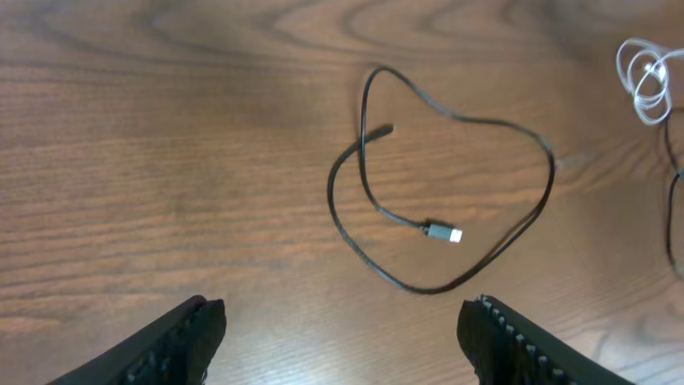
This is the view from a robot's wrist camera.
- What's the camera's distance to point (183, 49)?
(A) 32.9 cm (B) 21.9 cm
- A
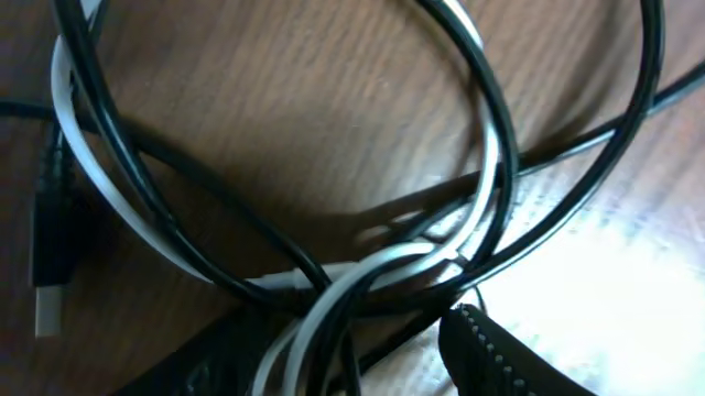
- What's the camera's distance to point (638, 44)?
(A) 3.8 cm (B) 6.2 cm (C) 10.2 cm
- C
